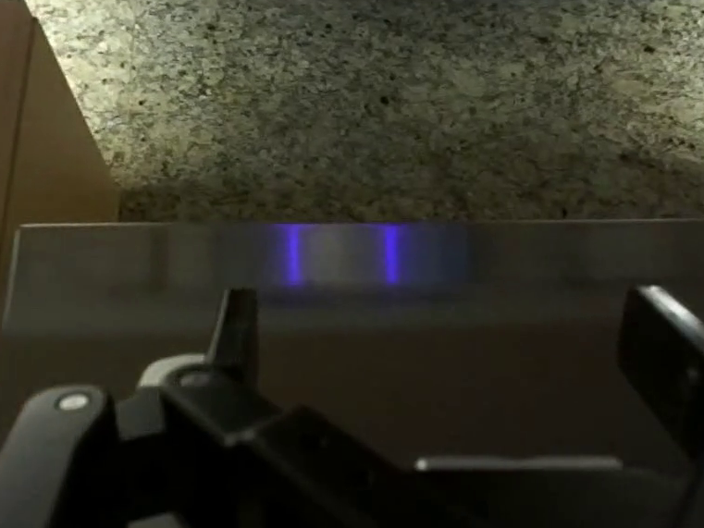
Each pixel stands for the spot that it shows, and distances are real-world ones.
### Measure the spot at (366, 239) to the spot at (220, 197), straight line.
Roughly 53 centimeters in a straight line.

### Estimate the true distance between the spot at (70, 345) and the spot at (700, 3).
92 centimeters or so.

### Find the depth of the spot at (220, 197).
It's 76 centimeters away.

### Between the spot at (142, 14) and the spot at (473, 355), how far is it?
Roughly 72 centimeters.

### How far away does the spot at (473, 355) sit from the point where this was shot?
The camera is 26 centimeters from the spot at (473, 355).

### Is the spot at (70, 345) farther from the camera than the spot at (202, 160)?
no

